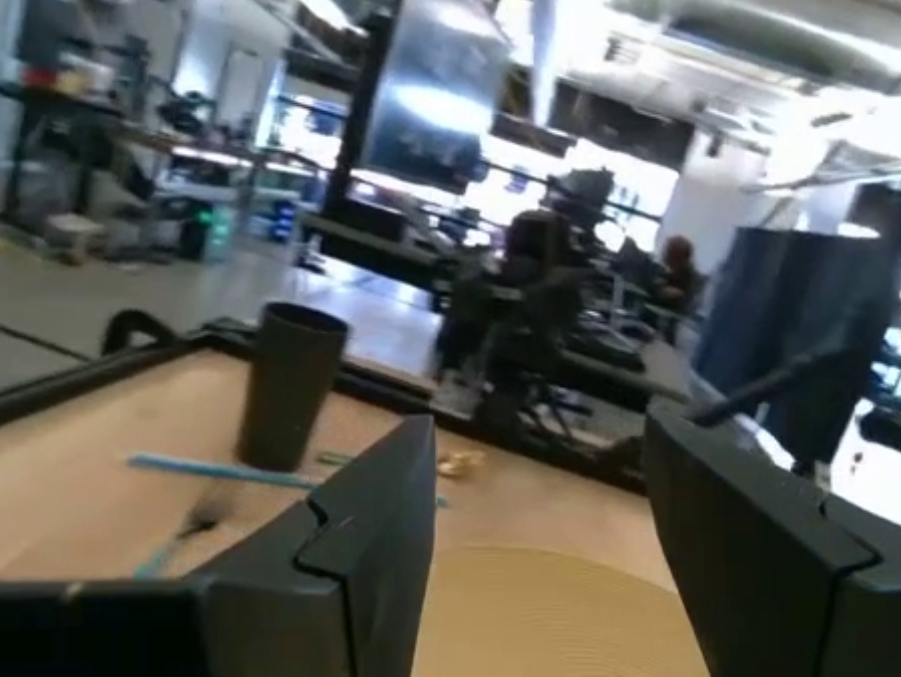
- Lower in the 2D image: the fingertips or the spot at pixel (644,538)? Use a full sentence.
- The spot at pixel (644,538) is lower in the 2D image.
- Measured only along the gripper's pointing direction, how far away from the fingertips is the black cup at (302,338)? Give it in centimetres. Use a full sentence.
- Along the tool axis, the black cup at (302,338) sits beyond the tool tip by 38.4 cm.
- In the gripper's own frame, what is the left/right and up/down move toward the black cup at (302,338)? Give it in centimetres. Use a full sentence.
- It's 14.9 cm left and 13.3 cm down in the gripper's frame.
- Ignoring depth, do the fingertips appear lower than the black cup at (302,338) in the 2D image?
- Yes.
